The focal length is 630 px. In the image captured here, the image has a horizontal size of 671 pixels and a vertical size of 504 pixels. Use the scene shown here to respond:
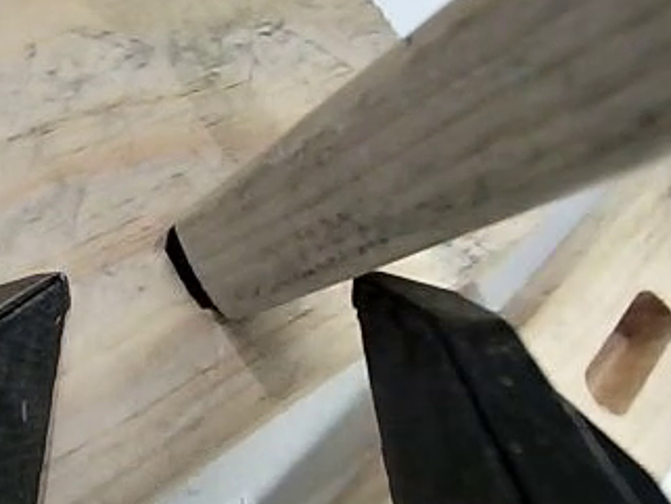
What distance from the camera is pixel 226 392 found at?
0.106 meters

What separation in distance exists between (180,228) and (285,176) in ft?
0.093

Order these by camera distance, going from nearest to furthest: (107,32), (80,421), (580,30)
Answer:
1. (580,30)
2. (80,421)
3. (107,32)

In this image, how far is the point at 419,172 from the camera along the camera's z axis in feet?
0.232

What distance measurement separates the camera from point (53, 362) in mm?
85

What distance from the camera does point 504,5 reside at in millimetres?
60

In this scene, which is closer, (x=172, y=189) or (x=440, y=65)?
(x=440, y=65)

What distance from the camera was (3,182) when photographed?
0.101 metres

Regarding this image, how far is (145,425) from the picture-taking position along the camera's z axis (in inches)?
3.85

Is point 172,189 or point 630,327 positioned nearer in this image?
point 172,189

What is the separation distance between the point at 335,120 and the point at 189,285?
48 mm

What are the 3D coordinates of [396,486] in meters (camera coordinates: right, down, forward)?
(0.008, 0.030, 0.085)

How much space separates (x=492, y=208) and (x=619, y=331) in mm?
92

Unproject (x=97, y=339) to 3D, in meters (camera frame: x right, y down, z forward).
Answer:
(-0.038, 0.014, 0.098)

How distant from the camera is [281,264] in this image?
9.5cm

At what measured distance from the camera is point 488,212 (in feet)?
0.232

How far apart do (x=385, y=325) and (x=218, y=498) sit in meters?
0.050

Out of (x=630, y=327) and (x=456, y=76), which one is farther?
(x=630, y=327)

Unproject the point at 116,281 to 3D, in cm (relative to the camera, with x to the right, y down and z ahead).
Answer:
(-3.7, 0.5, 10.3)

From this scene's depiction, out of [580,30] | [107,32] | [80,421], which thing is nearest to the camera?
[580,30]

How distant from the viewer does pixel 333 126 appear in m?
0.074

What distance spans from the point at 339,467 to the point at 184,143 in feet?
0.227
